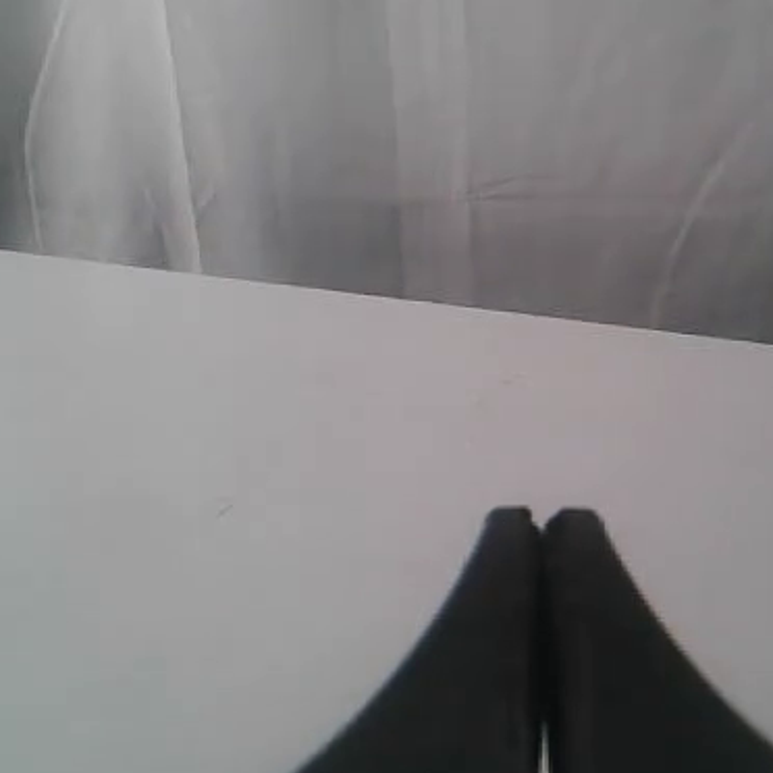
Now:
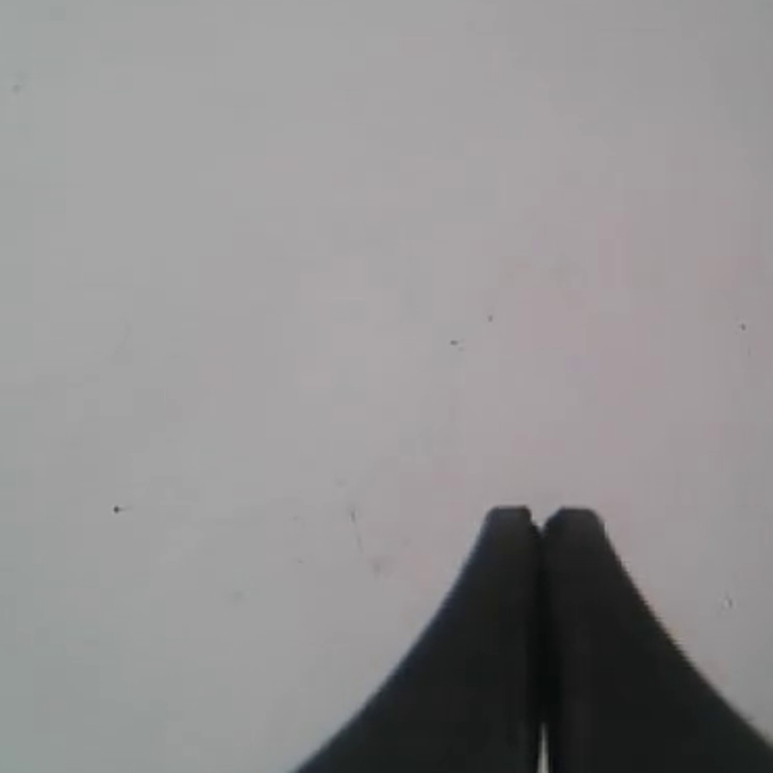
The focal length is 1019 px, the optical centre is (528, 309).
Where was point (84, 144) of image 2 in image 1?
[268, 573]
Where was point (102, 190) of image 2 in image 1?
[276, 623]
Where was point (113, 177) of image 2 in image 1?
[287, 612]
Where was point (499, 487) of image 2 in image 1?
out of view
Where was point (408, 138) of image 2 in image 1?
hidden
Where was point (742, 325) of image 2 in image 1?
out of view
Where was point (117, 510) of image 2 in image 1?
out of view
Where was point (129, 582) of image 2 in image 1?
out of view
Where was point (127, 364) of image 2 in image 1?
out of view
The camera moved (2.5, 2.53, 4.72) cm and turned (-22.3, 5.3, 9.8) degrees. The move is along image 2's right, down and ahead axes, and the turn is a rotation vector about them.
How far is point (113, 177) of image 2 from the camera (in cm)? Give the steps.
Match in image 1: (287, 612)
Lens distortion: small
Without the rotation = (287, 612) rotated by (22.3, -5.3, -9.8) degrees = (218, 254)
Disparity in x = 218 - 113 = 105 px
Pixels from centre = 218 - 528 = -310 px
Depth = (focal length * move right - pixels from centre * move ahead) / disparity = (1019 * 2.5 - (-310) * 4.72) / 105 = (2547.5 - (-1463.2)) / 105 = 4010.7 / 105 = 38.2 cm
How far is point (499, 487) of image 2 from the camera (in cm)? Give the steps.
Match in image 1: out of view, so can't triangulate
Depth by eye ≈ 27.5 cm
